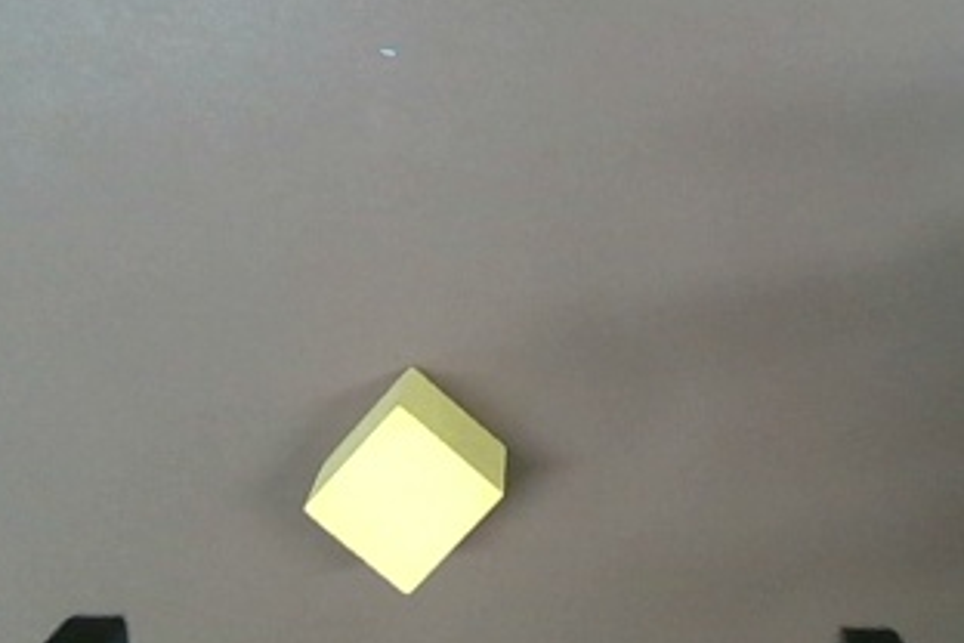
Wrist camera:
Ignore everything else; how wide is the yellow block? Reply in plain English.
Roughly 0.077 m.
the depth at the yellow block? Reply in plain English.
I'd estimate 0.511 m.
